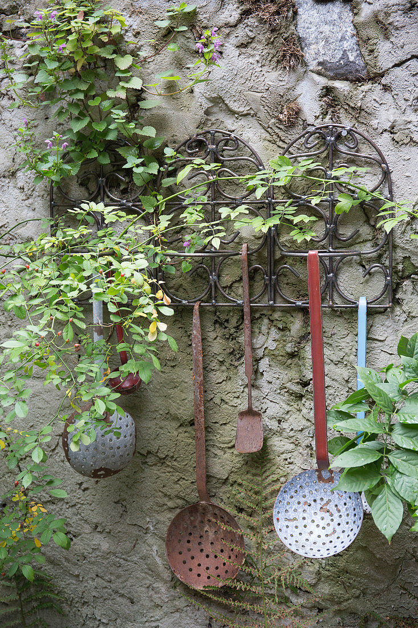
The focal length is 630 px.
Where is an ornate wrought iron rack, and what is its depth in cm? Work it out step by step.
Position in the image: (275, 246)
Edge pixels: (52, 192), (391, 242)
Size in pixels = √((391 − 52)² + (242 − 192)²) = 343 px
Real size ≈ 48.1 cm
Distance from the camera = focal length × real size / size in pixels = 630 × 48.1 / 343 = 88.3 cm
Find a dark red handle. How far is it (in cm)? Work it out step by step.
Position in the image: (317, 358)
Edge pixels: (313, 250), (323, 467)
Size in pixels = √((323 − 313)² + (467 − 250)²) = 217 px
Real size ≈ 26.8 cm
Distance from the camera = focal length × real size / size in pixels = 630 × 26.8 / 217 = 77.8 cm
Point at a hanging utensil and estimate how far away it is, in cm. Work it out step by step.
Position in the image: (311, 489)
Edge pixels: (313, 250), (318, 557)
Size in pixels = √((318 − 313)² + (557 − 250)²) = 307 px
Real size ≈ 39.5 cm
Distance from the camera = focal length × real size / size in pixels = 630 × 39.5 / 307 = 81.1 cm
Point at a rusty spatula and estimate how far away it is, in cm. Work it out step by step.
Position in the image: (248, 415)
Edge pixels: (244, 244), (250, 453)
Size in pixels = √((250 − 244)² + (453 − 244)²) = 209 px
Real size ≈ 29.4 cm
Distance from the camera = focal length × real size / size in pixels = 630 × 29.4 / 209 = 88.6 cm
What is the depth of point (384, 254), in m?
0.860
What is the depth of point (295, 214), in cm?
88.3
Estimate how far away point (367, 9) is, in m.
0.851
